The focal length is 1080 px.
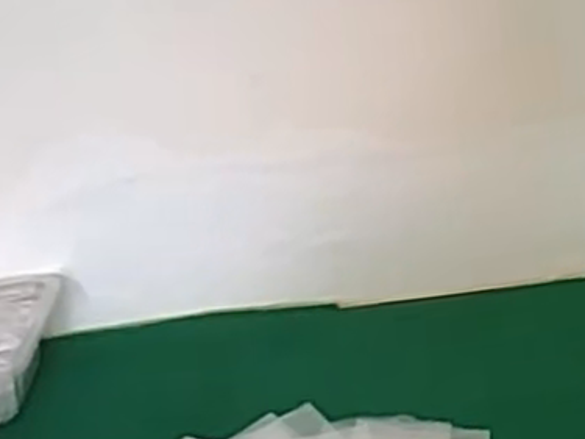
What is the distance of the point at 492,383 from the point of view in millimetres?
680

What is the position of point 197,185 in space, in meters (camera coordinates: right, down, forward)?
(-0.067, -0.025, 0.811)

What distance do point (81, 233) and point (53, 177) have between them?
44mm

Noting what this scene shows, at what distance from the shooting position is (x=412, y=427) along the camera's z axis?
0.65 m

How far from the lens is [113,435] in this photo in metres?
0.70

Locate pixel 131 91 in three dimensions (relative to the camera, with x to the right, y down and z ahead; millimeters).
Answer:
(-112, -92, 809)

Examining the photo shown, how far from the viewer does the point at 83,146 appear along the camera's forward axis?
81.2 cm

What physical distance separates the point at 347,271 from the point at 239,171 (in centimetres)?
10.7

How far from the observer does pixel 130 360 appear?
0.77m

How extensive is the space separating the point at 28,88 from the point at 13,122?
2.7 cm

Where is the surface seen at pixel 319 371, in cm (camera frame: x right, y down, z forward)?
(1.9, 9.9, 71.9)

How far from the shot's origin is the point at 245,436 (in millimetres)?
660

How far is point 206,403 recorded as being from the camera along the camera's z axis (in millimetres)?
711

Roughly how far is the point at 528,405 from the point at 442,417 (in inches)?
2.11

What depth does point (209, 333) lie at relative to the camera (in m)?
0.79

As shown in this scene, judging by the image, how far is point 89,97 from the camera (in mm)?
809
